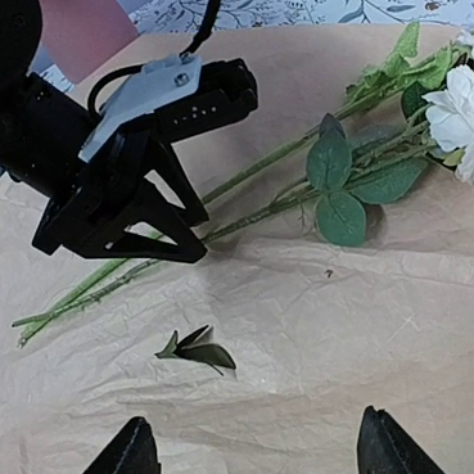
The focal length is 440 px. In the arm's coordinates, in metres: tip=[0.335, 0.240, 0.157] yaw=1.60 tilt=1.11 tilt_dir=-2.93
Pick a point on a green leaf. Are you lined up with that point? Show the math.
Green leaf: pixel (341, 213)
Spot straight below the gripper: (335, 457)
Gap right in the image ≈ 0.012 m
Gap up in the image ≈ 0.152 m
Image right, in the arm's axes = (cos(yaw), sin(yaw)) = (cos(1.60), sin(1.60)) = (-0.029, 1.000)
Image up, in the arm's axes = (-sin(yaw), cos(yaw)) = (-1.000, -0.029)
Move = gap right · image right + gap up · image up = 0.012 · (-0.029, 1.000) + 0.152 · (-1.000, -0.029) = (-0.152, 0.008) m
Goal = tip + move = (0.335, 0.240) + (-0.152, 0.008) = (0.183, 0.248) m
Distance to move = √((-0.152)² + 0.008²) = 0.152 m
Lined up (within 0.02 m)? 0.152 ≥ 0.02, so no
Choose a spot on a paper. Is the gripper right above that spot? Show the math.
Paper: pixel (460, 324)
Spot straight below the gripper: (335, 457)
Gap right in the image ≈ 0.070 m
Gap up in the image ≈ 0.066 m
Image right, in the arm's axes = (cos(yaw), sin(yaw)) = (cos(1.60), sin(1.60)) = (-0.029, 1.000)
Image up, in the arm's axes = (-sin(yaw), cos(yaw)) = (-1.000, -0.029)
Move = gap right · image right + gap up · image up = 0.070 · (-0.029, 1.000) + 0.066 · (-1.000, -0.029) = (-0.068, 0.068) m
Goal = tip + move = (0.335, 0.240) + (-0.068, 0.068) = (0.267, 0.308) m
Distance to move = √((-0.068)² + 0.068²) = 0.096 m
Lined up (within 0.02 m)? 0.096 ≥ 0.02, so no
